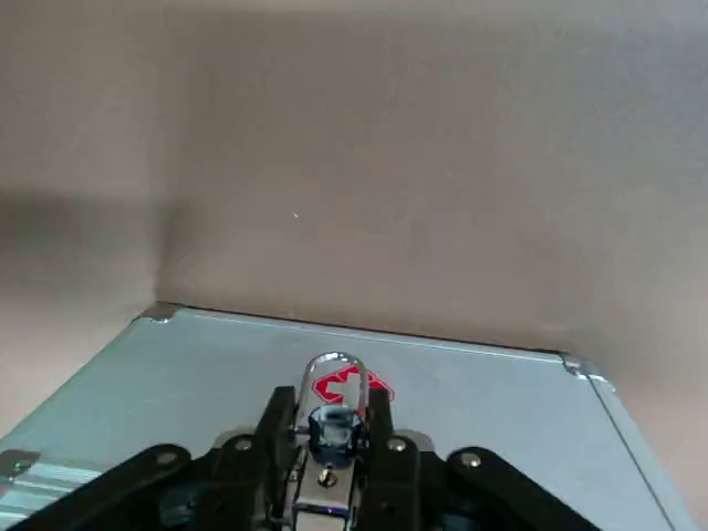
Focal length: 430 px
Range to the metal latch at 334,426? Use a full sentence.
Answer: The distance between the camera and the metal latch at 334,426 comes out to 133 millimetres.
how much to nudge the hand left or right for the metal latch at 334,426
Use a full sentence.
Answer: The lateral offset of the metal latch at 334,426 from the gripper fingertips is 2 millimetres right.
